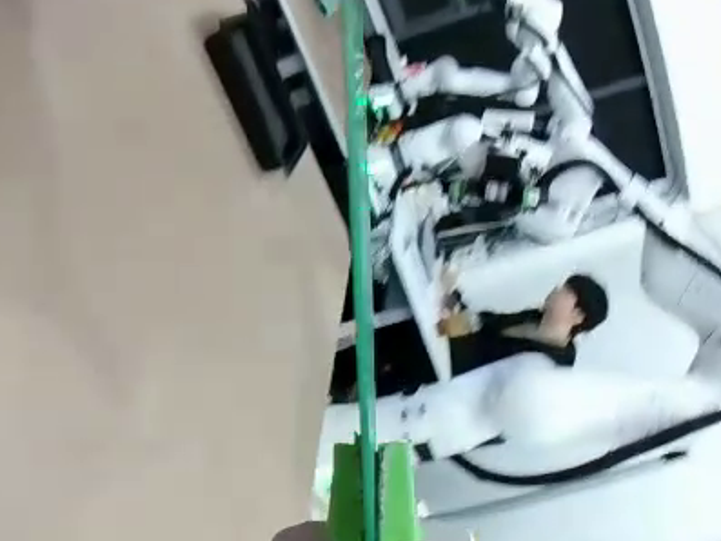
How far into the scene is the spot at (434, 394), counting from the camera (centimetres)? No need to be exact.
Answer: 96 centimetres
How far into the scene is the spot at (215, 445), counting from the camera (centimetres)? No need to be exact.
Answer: 46 centimetres
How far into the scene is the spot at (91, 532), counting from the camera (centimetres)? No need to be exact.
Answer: 30 centimetres
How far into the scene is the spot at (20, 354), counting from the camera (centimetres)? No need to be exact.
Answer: 30 centimetres
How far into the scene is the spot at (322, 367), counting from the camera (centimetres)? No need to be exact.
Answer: 73 centimetres
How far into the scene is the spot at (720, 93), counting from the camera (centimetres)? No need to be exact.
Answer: 427 centimetres
